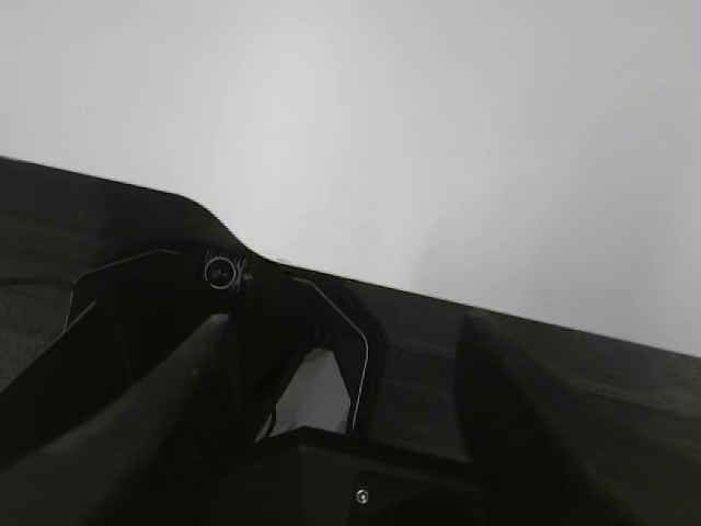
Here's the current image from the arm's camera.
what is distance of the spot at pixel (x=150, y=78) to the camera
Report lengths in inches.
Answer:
The depth is 11.3 in.
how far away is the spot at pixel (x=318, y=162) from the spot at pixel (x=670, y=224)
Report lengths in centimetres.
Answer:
Around 17.9 cm, point to point.
